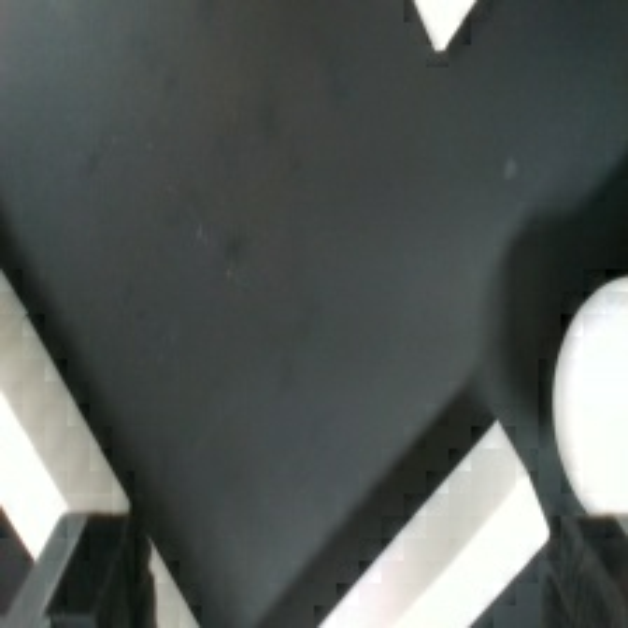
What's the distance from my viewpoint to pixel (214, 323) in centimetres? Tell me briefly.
About 19.8 cm.
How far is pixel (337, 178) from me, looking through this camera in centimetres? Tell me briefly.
18.9 cm or so.
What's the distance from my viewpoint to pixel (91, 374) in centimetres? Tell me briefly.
20.0 cm from the camera.
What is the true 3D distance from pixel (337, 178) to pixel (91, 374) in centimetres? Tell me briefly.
The distance is about 12.1 cm.
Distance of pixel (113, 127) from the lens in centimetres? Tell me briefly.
The camera is 18.3 cm from pixel (113, 127).
